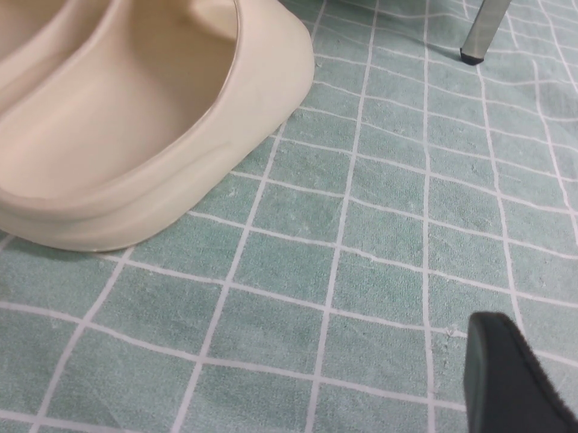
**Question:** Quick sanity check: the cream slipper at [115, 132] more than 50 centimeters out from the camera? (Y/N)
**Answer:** N

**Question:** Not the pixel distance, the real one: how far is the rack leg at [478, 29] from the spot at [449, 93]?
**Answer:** 6.8 centimeters

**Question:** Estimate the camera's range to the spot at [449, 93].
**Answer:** 41.5 centimeters

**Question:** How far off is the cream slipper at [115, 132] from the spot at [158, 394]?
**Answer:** 16.0 centimeters

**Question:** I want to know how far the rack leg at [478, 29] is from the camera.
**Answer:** 43.7 centimeters

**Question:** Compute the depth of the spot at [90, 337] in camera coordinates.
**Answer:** 23.2 centimeters

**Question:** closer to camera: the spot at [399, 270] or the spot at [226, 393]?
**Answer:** the spot at [226, 393]

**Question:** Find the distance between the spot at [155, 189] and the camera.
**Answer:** 25.0 centimeters

